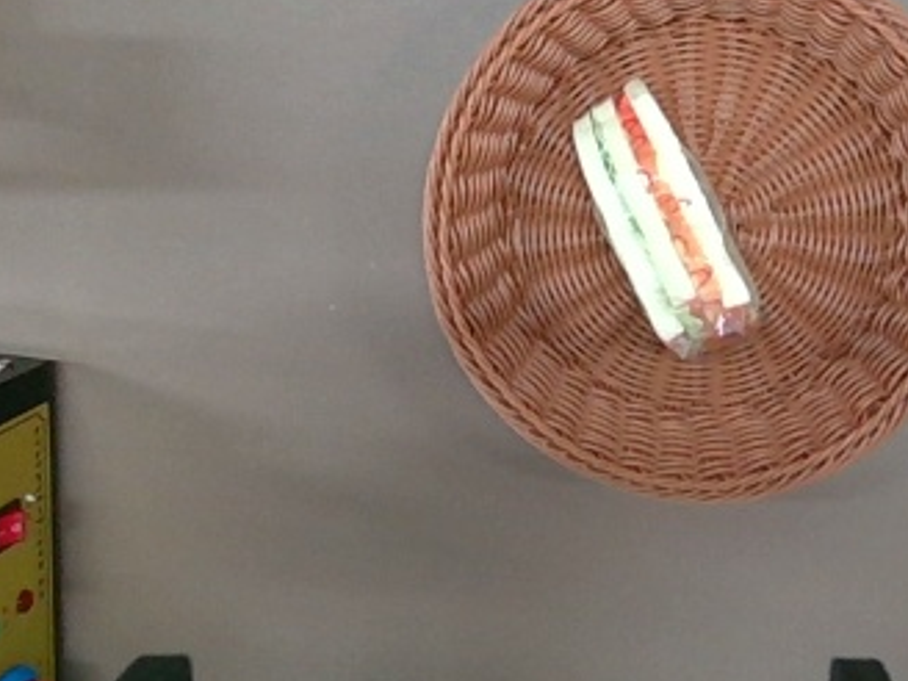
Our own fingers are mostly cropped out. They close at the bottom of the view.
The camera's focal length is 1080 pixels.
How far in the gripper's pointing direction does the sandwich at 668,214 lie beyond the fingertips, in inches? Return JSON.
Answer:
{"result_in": 14.3}
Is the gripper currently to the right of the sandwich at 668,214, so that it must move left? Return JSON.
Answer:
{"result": false}
